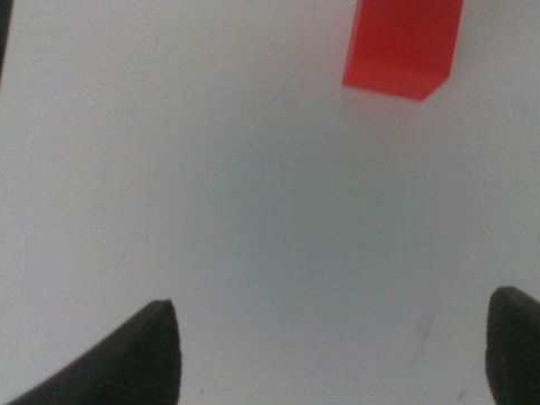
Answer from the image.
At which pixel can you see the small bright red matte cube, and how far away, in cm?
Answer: x=402, y=47, 25.0 cm
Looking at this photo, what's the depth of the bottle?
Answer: Bottle not visible.
